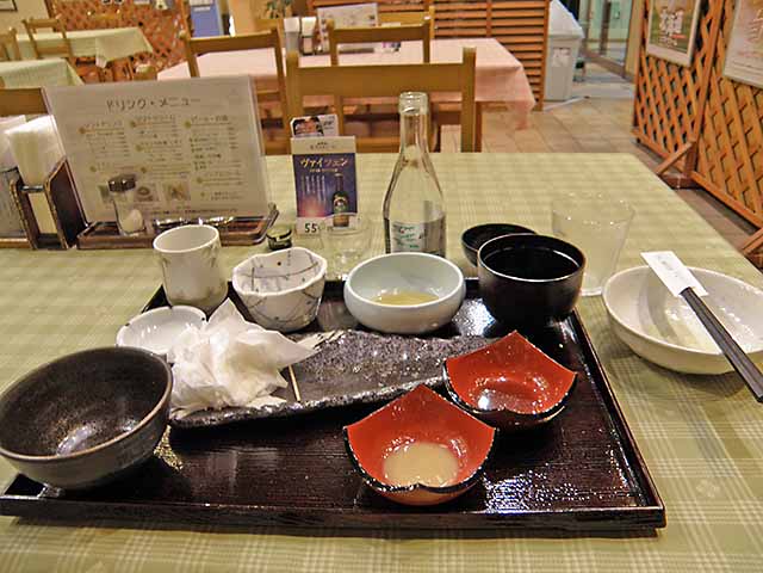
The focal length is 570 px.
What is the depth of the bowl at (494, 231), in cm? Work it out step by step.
Endpoints: (470, 263), (532, 229)
Real size ≈ 9.1 cm
Size in the image = √((532 - 470)² + (263 - 229)²) = 71 px
Depth = focal length × real size / size in the image = 570 × 9.1 / 71 = 73.1 cm
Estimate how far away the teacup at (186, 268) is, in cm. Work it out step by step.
Endpoints: (206, 224), (206, 313)
Real size ≈ 9.9 cm
Size in the image = 313 - 224 = 89 px
Depth = focal length × real size / size in the image = 570 × 9.9 / 89 = 63.4 cm
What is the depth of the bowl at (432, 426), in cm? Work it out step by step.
Endpoints: (368, 485), (481, 420)
Real size ≈ 8.6 cm
Size in the image = √((481 - 368)² + (485 - 420)²) = 130 px
Depth = focal length × real size / size in the image = 570 × 8.6 / 130 = 37.7 cm
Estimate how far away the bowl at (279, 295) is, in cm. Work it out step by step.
Endpoints: (231, 283), (325, 283)
Real size ≈ 9.8 cm
Size in the image = 325 - 231 = 94 px
Depth = focal length × real size / size in the image = 570 × 9.8 / 94 = 59.4 cm
